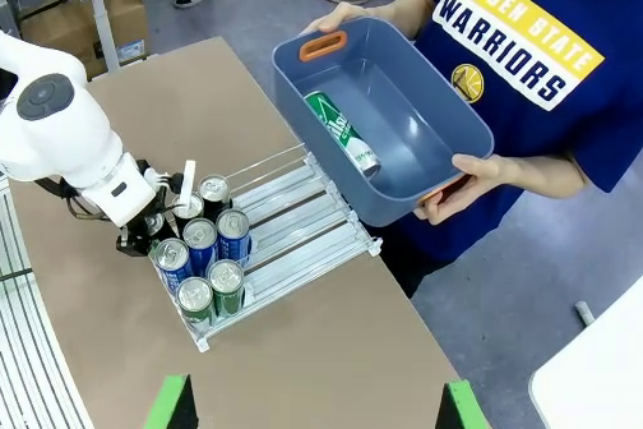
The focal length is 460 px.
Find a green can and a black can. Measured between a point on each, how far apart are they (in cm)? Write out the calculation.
Green can: at (226, 276), depth ≈ 65.7 cm
Black can: at (214, 189), depth ≈ 72.8 cm
Difference across the image ≈ 14.2 cm
Depth difference = 72.8 − 65.7 = 7.1 cm
Distance = √(difference across the image² + depth difference²) = √(14.2² + 7.1²) = 15.9 cm
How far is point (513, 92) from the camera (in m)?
0.60
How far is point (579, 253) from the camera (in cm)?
202.1
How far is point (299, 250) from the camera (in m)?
0.84
